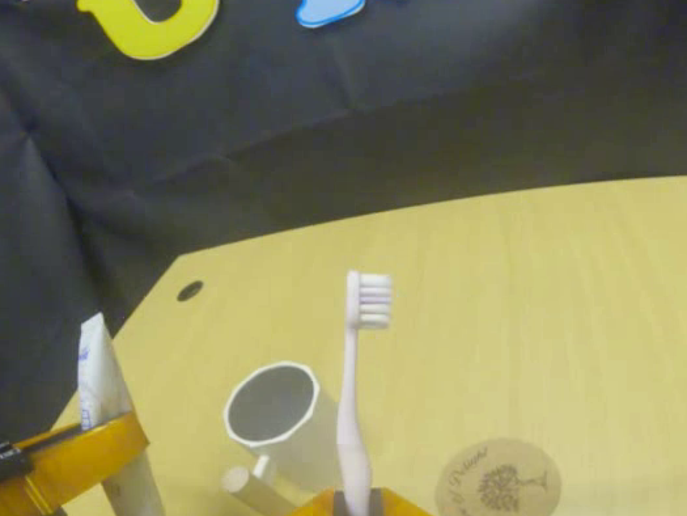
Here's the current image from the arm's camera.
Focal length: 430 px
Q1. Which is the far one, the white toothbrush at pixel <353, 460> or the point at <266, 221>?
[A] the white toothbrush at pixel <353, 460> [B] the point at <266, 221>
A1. B

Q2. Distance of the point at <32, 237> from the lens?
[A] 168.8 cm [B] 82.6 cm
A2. B

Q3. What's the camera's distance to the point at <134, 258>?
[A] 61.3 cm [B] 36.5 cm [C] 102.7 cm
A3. C

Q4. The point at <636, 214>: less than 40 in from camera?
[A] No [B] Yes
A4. B

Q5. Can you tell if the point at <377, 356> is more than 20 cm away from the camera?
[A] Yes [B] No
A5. A

